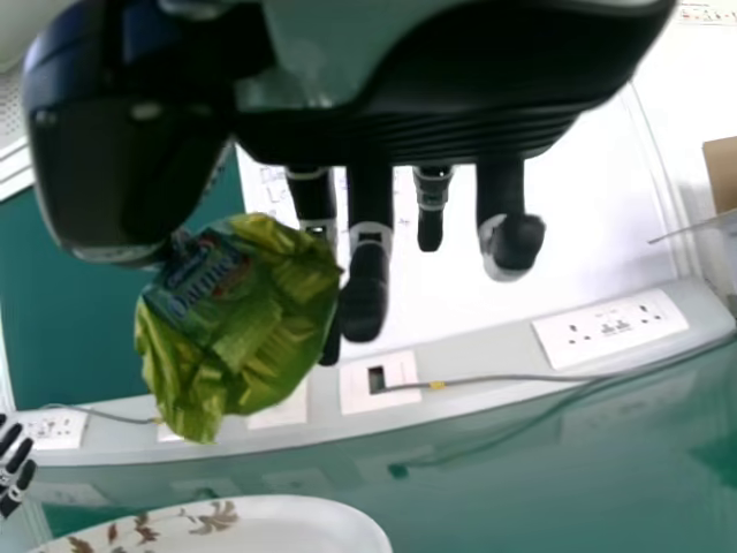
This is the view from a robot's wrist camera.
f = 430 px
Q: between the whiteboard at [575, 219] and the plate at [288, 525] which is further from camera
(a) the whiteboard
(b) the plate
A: a
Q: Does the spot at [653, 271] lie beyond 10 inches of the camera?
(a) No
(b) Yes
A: b
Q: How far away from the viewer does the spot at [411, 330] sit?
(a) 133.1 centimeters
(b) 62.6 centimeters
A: b
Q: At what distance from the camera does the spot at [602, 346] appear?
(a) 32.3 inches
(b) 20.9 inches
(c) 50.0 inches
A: b
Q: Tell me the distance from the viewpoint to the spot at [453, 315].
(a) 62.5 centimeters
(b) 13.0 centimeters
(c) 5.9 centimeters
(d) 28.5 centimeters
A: a
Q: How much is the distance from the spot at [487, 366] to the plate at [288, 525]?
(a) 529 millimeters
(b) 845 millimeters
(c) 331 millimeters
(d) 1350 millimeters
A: c
